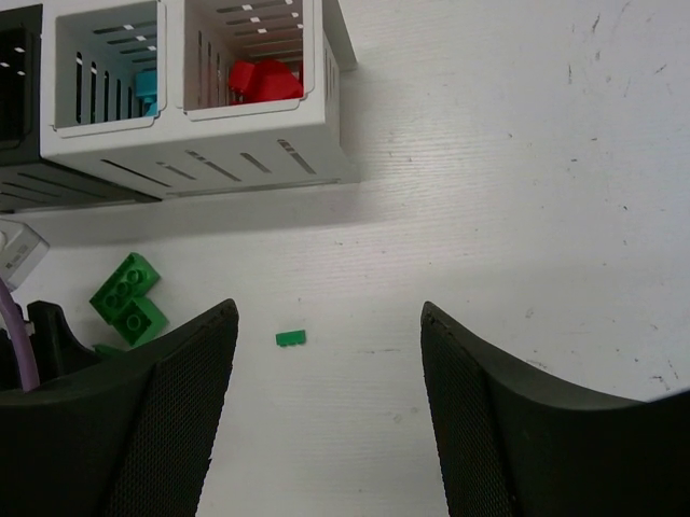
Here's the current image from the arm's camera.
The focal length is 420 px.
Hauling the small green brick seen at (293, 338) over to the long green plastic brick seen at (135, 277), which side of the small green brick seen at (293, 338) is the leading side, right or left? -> left
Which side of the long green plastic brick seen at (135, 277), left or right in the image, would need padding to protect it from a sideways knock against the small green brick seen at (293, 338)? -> right
